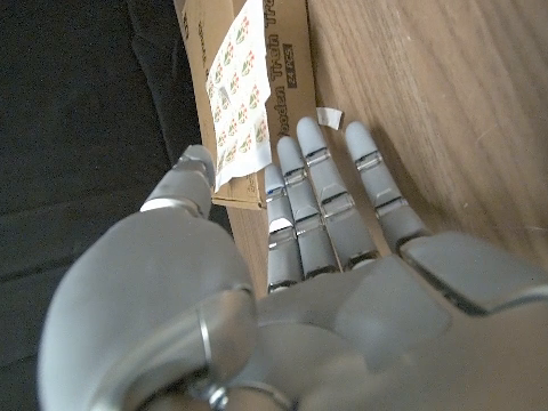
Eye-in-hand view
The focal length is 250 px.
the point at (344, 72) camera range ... 19 centimetres.
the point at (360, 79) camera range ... 18 centimetres.
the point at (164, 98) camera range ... 53 centimetres.
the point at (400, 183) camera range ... 16 centimetres.
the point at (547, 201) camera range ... 10 centimetres.
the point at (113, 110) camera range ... 48 centimetres.
